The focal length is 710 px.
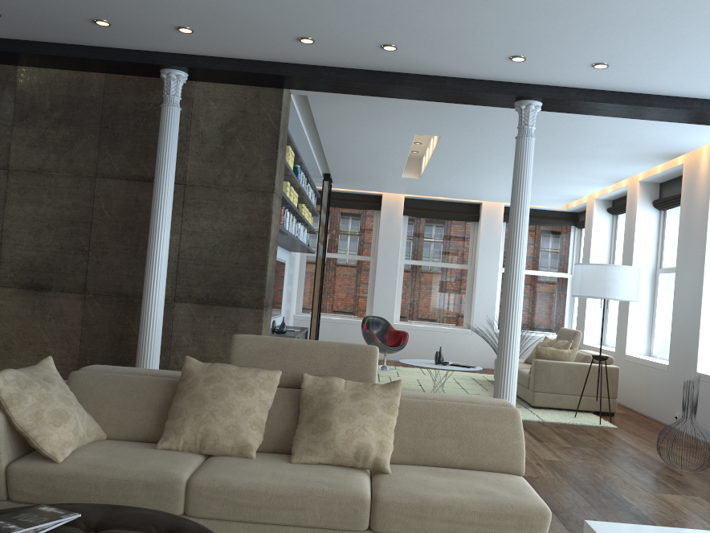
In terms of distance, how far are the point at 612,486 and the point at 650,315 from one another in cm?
502

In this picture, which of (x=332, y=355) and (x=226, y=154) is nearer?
(x=332, y=355)

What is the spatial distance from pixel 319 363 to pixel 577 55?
291 centimetres

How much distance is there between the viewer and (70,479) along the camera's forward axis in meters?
3.03

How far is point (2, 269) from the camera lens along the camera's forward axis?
20.2 ft

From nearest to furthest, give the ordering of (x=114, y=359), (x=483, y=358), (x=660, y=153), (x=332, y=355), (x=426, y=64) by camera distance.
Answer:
(x=332, y=355) < (x=426, y=64) < (x=114, y=359) < (x=660, y=153) < (x=483, y=358)

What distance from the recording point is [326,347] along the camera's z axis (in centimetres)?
377

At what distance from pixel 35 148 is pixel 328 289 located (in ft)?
24.7

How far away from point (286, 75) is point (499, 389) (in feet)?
10.1

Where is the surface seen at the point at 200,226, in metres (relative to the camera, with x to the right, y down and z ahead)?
(-1.33, -0.34, 6.14)

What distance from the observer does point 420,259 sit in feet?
43.5

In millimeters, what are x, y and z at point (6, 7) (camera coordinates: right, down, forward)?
(-2444, -1816, 5075)

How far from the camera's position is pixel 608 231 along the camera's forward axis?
446 inches

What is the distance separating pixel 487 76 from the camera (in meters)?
5.63

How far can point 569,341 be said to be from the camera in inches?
360

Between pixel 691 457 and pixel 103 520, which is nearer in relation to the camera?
pixel 103 520

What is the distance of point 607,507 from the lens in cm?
444

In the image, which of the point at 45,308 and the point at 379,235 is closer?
the point at 45,308

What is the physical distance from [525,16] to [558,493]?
3.08 meters

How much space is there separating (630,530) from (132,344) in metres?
4.27

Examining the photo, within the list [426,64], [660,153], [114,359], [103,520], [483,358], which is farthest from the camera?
[483,358]

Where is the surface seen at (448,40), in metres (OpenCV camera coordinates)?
(0.65, -1.56, 4.92)

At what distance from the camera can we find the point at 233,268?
20.1 feet
